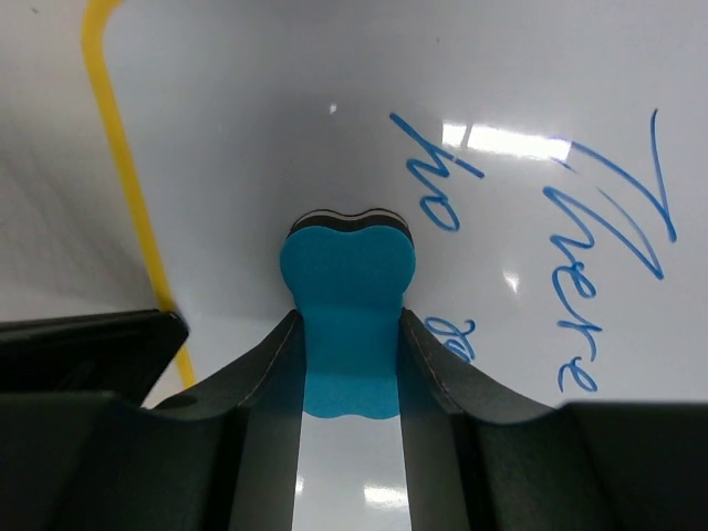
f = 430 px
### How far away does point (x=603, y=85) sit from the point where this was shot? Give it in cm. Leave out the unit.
12.4

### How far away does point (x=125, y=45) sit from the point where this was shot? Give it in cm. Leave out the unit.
12.4

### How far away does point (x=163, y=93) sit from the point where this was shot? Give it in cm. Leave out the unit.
12.9

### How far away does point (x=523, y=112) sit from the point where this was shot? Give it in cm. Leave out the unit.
12.7

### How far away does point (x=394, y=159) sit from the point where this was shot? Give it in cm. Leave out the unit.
13.5

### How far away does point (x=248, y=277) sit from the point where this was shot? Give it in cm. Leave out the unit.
15.4

